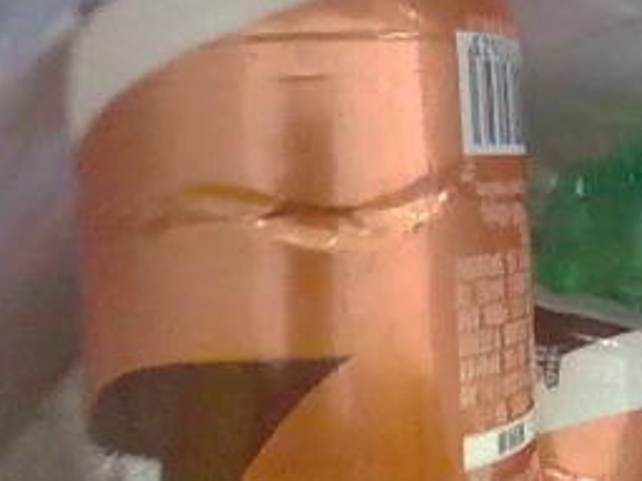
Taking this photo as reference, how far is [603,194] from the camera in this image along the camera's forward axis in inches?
8.77

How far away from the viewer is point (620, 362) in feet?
0.524

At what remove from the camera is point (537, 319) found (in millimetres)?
163

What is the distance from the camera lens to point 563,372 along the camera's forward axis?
160mm

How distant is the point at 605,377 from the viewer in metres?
0.159

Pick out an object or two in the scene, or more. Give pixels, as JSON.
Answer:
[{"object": "orange-brown bottle", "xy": [299, 301]}]

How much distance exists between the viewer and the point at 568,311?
0.163 metres

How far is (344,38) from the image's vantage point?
10.4 cm
